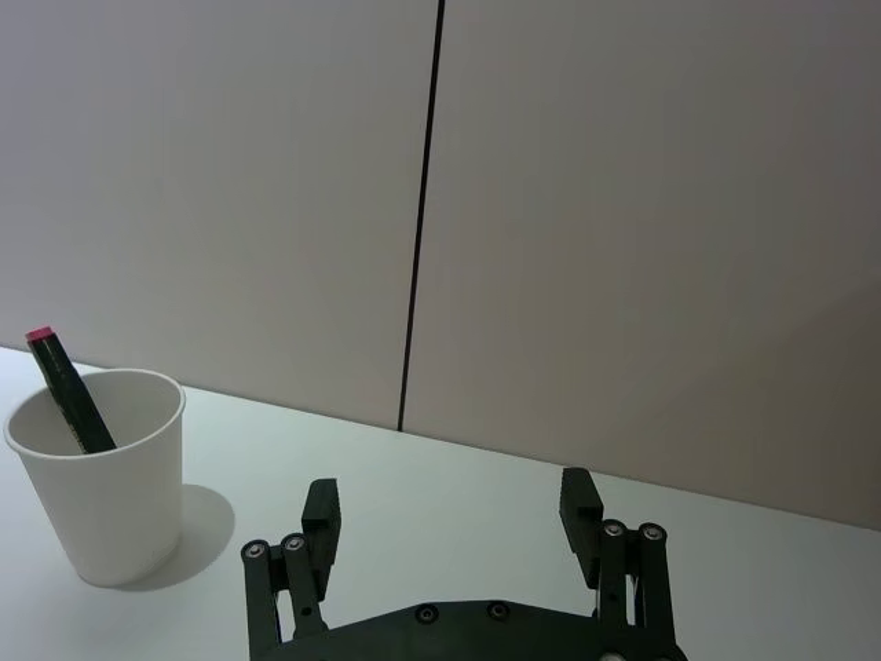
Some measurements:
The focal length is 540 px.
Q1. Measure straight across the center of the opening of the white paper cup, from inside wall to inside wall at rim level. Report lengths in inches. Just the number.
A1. 3.1

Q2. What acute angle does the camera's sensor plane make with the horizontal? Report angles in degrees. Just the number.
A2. 55

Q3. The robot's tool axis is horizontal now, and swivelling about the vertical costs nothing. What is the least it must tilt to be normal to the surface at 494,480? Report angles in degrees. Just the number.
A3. 90

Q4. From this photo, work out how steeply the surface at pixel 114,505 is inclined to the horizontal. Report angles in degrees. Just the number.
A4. 89

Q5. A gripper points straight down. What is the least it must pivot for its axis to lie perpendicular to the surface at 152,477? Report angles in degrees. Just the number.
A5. 87

